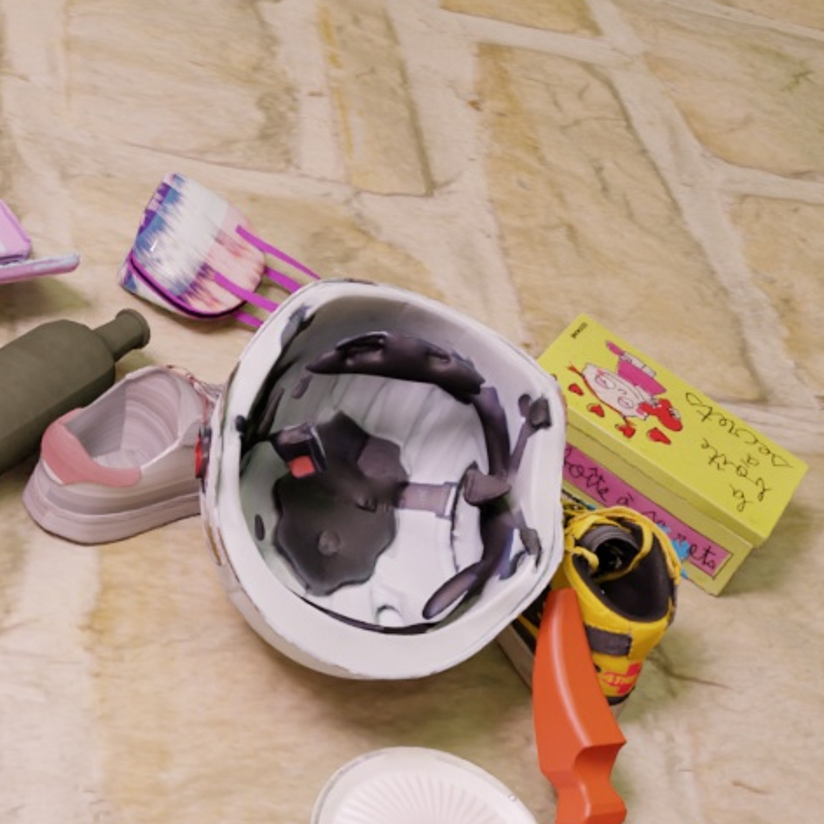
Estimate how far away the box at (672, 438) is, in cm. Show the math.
Endpoints: (537, 358), (775, 523)
Real size ≈ 22.6 cm
Size in the image = √((775 - 537)² + (523 - 358)²) = 290 px
Focal length ≈ 1600 px
Depth = focal length · real size / size in the image = 1600 · 22.6 / 290 = 124.7 cm
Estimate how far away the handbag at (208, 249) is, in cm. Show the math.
Endpoints: (151, 196), (315, 279)
Real size ≈ 14.5 cm
Size in the image = √((315 - 151)² + (279 - 196)²) = 184 px
Depth = focal length · real size / size in the image = 1600 · 14.5 / 184 = 126.1 cm
